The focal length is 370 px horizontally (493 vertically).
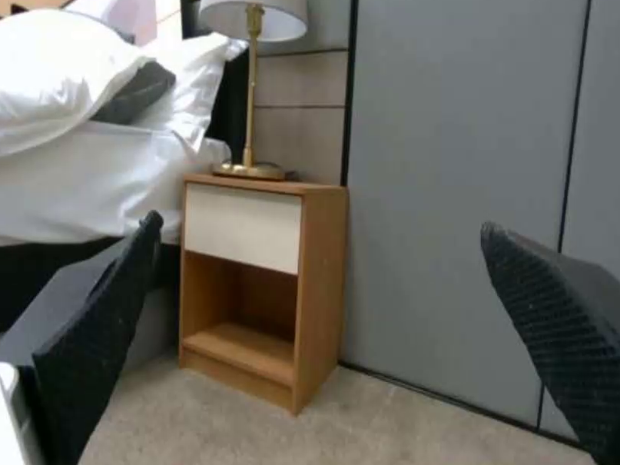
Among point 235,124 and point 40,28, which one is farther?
point 235,124

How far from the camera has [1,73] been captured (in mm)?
656

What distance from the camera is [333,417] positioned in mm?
927

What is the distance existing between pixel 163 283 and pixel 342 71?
2.338 ft

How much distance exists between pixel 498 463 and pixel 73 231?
1017 mm

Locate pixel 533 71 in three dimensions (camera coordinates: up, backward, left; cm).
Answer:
(29.2, -92.5, -54.0)

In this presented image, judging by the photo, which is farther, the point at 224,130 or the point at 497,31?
the point at 224,130

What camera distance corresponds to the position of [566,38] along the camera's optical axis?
0.892 m

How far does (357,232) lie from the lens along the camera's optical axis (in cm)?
115.2

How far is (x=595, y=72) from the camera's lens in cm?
86.9

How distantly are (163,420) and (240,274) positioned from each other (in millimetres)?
528

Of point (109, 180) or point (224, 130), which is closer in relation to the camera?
point (109, 180)

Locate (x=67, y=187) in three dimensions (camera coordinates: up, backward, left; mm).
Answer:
(73, -781, 521)

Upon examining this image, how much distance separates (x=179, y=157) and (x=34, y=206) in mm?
379

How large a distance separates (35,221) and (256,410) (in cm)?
57.4

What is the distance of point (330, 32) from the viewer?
3.717 feet

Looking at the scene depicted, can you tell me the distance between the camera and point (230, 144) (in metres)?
1.322

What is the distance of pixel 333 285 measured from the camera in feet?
3.606

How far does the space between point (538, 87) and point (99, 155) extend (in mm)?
1048

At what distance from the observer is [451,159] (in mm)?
1021

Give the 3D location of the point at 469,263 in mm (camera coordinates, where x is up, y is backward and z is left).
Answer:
(-62, -1014, -425)
